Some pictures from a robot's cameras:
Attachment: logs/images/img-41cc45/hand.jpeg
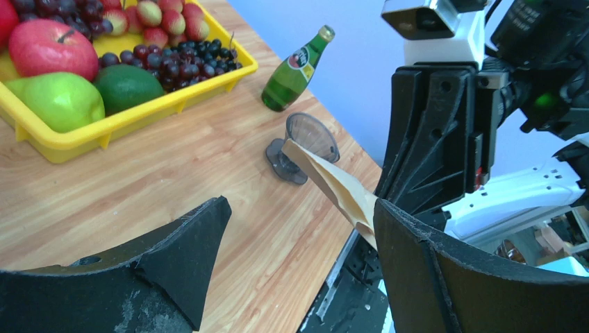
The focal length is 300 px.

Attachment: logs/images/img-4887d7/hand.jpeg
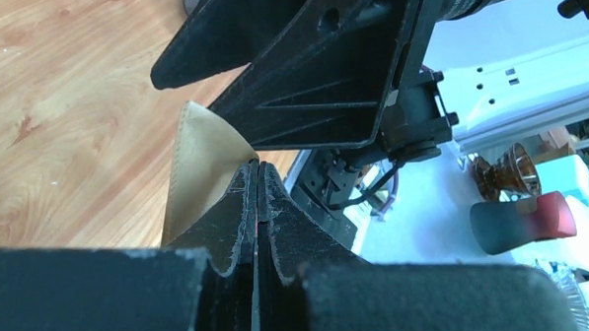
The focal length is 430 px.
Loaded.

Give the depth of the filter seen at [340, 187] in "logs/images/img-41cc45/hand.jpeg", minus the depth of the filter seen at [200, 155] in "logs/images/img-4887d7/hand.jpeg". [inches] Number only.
2.5
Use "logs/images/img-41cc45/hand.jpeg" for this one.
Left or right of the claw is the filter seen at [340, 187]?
right
